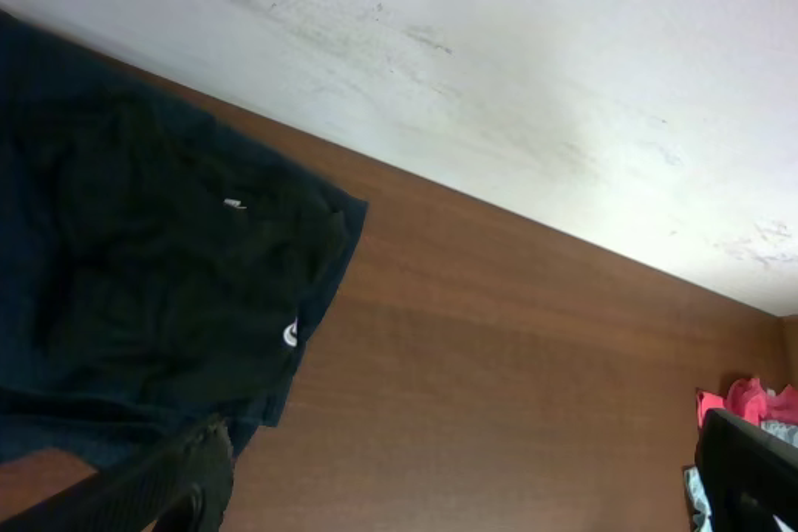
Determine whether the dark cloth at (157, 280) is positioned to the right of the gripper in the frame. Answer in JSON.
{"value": false}

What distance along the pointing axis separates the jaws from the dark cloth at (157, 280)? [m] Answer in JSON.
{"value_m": 0.199}

